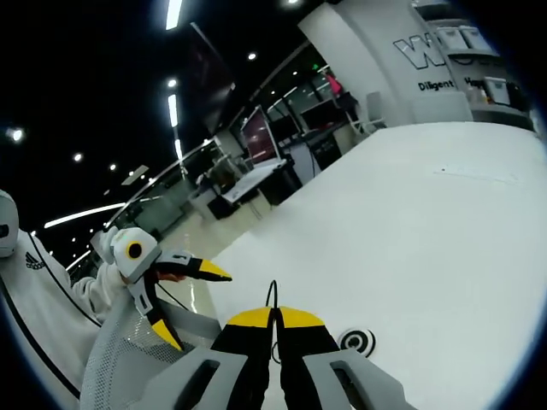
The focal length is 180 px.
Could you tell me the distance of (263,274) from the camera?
1.172ft

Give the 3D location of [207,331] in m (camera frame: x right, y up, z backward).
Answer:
(-0.128, -0.216, -0.271)

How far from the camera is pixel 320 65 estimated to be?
2445 mm

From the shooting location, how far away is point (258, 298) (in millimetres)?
305

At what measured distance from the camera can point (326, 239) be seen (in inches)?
13.81

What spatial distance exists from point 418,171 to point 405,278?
12.94 inches

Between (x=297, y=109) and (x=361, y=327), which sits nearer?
(x=361, y=327)

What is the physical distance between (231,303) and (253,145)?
706 millimetres

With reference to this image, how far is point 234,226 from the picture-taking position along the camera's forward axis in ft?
9.546

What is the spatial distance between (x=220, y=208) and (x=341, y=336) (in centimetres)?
383.4

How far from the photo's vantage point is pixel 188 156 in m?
4.365

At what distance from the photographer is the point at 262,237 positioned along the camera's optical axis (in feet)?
1.638

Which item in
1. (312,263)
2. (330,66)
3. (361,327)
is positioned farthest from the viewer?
(330,66)

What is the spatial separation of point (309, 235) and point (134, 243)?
1.107 feet

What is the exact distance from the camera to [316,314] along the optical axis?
0.221 meters

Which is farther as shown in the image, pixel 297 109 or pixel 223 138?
pixel 223 138

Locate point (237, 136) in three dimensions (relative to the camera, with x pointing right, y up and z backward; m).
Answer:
(-1.096, 2.293, -4.698)
